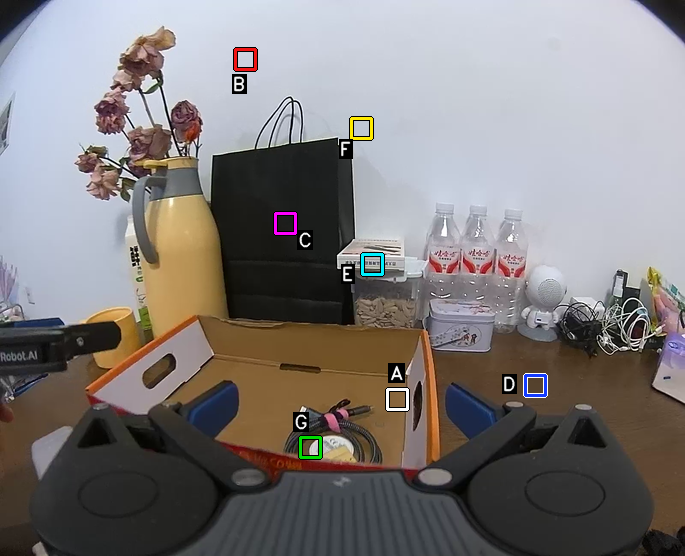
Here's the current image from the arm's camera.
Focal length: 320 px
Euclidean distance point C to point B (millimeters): 416
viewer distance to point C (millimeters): 504
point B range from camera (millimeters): 508
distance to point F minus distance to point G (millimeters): 248
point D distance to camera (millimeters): 370
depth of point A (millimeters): 364
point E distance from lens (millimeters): 446
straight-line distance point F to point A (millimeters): 471
